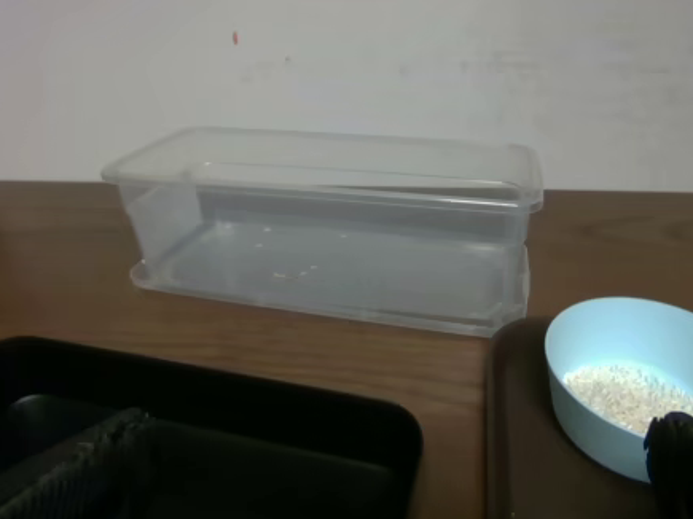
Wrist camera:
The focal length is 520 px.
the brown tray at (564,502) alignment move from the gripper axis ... 8.3 cm to the right, 15.5 cm down.
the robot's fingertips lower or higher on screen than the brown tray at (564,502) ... Higher.
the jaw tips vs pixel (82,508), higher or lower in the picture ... Higher.
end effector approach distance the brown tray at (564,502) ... 11.0 cm.
